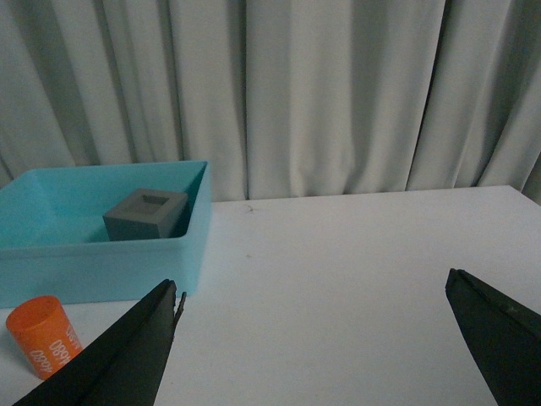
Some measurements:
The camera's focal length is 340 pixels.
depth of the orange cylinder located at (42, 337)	333mm.
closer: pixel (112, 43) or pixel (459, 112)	Pixel (112, 43).
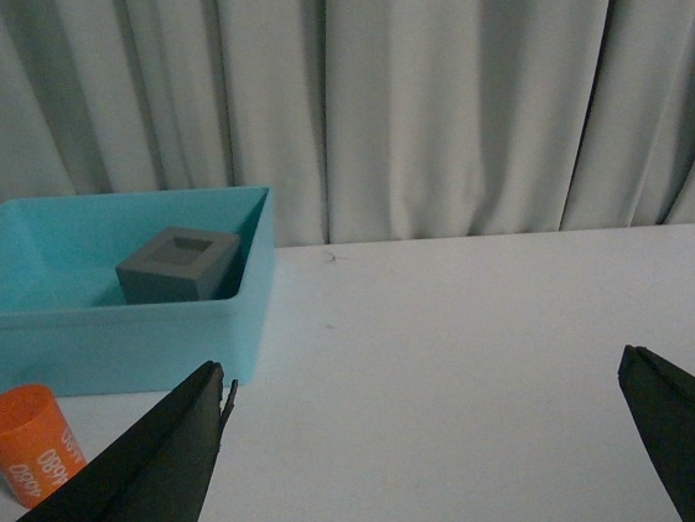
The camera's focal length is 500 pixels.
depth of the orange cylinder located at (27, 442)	340mm.
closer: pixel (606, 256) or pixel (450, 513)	Pixel (450, 513).
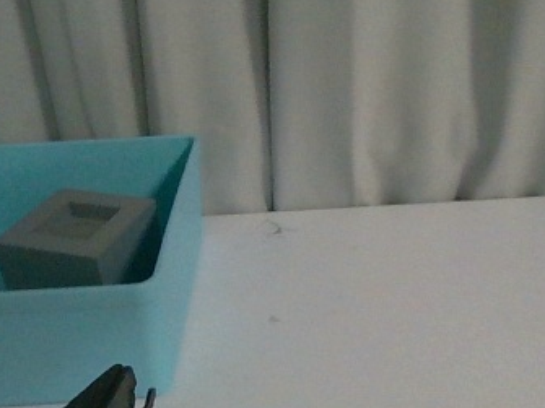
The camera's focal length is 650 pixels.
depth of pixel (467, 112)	640mm.
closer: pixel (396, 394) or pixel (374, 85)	Pixel (396, 394).
